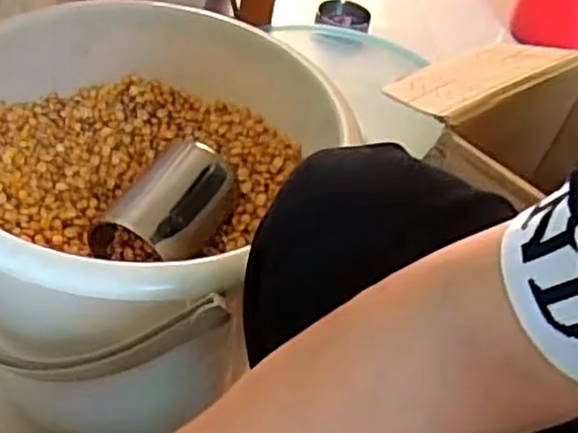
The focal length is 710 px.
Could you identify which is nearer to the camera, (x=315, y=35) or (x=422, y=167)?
(x=422, y=167)

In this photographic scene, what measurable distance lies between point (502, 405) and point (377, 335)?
0.162ft

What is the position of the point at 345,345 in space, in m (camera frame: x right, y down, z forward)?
(0.021, 0.050, 0.287)

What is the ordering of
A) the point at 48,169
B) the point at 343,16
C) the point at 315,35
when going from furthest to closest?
the point at 343,16 → the point at 315,35 → the point at 48,169

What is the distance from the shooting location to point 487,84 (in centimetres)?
64.8

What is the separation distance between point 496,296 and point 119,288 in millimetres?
232

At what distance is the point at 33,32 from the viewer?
0.603m

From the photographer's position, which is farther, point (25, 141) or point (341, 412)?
point (25, 141)

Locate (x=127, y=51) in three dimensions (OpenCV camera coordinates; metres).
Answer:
(-0.152, -0.156, 0.650)

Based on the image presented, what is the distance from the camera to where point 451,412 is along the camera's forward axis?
281 millimetres

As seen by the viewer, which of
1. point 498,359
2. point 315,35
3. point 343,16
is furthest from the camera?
point 343,16

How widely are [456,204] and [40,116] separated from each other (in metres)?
0.426

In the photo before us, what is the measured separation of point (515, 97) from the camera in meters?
0.635

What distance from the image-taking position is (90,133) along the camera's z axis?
655 mm

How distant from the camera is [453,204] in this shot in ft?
1.181

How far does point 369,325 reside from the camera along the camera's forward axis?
28.6cm

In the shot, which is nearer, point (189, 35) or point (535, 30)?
point (189, 35)

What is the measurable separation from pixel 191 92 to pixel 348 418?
0.468 m

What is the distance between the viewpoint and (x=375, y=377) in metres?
0.283

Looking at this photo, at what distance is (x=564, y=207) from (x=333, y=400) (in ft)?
0.359

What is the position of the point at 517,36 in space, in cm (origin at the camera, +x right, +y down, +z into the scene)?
(40.8, -33.1, 138.6)

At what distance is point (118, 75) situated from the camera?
66.8 centimetres

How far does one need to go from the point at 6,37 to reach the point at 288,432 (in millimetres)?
455
